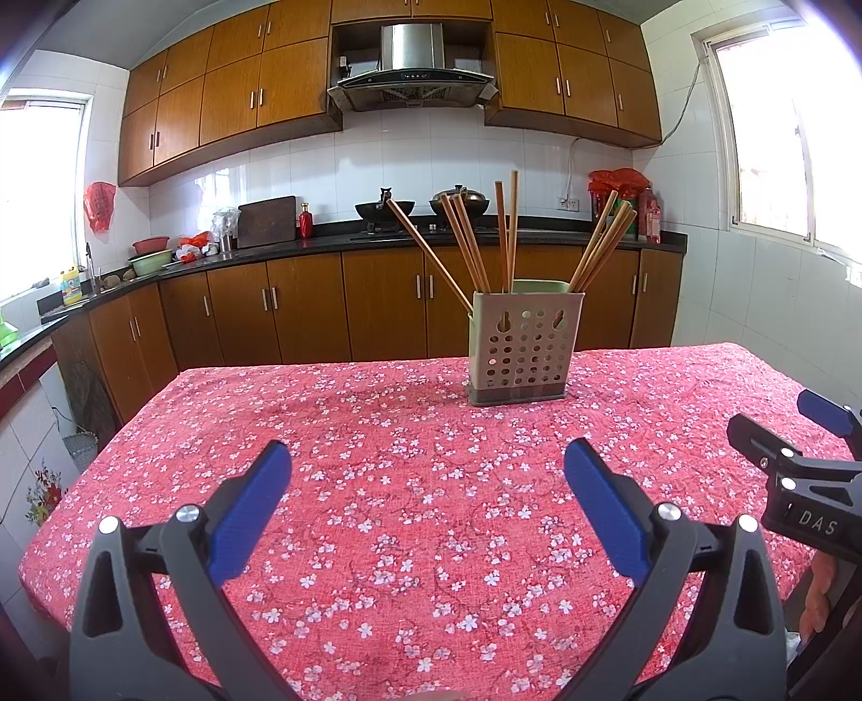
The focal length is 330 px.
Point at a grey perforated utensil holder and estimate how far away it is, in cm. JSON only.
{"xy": [525, 332], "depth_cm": 37.6}
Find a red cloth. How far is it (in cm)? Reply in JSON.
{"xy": [429, 548], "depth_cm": 22.0}
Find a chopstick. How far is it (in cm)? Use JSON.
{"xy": [576, 281], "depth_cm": 35.6}
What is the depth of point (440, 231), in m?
1.58
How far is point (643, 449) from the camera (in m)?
0.30
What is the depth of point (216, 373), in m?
0.50
